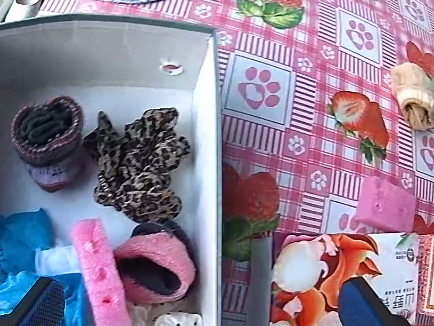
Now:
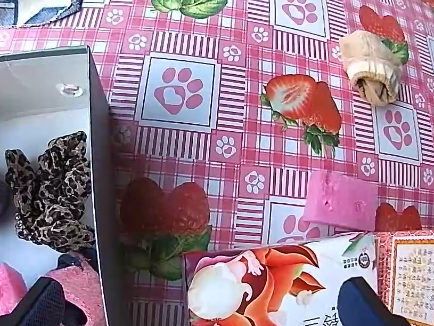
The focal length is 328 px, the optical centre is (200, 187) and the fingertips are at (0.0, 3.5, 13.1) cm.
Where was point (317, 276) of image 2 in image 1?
[376, 262]
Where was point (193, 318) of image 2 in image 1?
[276, 290]
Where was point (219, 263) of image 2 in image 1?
[303, 241]
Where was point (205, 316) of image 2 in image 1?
[287, 289]
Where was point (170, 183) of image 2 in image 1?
[247, 171]
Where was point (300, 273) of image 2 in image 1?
[364, 258]
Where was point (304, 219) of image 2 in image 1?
[356, 218]
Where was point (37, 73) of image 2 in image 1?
[147, 42]
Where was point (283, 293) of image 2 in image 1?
[350, 273]
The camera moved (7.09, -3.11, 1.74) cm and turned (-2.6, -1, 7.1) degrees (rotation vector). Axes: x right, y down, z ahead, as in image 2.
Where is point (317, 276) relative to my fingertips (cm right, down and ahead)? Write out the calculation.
Same point in image 1: (376, 262)
Lens distortion: too large to triangulate
Depth ≈ 21.7 cm
Right of the camera ≈ 8.3 cm
Down from the camera ≈ 6.3 cm
From the fingertips = (right, down, depth) - fingertips = (8.3, 6.3, 21.7) - (0.0, 3.5, 13.1) = (8.3, 2.8, 8.6) cm
Is that point where the fingertips would close? no
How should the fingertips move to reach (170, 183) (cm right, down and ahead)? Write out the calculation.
Same point in image 1: (247, 171)
Lens distortion: small
Without the rotation = (247, 171) rotated by (2.6, 1, -7.1) degrees = (250, 150)
Parallax in x = 250 - 170 = 80 px
Pixels from centre = 250 - 200 = 50 px
Depth = (focal length × move right - pixels from centre × move ahead) / parallax = (328 × 7.09 - 50 × 1.74) / 80 = (2325.52 - 87) / 80 = 2238.52 / 80 = 28.0 cm
Right of the camera = (x - centre x) × depth / focal length = (170 - 200) × 28.0 / 328 = -2.6 cm
Down from the camera = (y - centre y) × depth / focal length = (183 - 187) × 28.0 / 328 = -0.3 cm
From the fingertips = (right, down, depth) - fingertips = (-2.6, -0.3, 28.0) - (0.0, 3.5, 13.1) = (-2.6, -3.8, 14.9) cm
Is that point where the fingertips would close? no
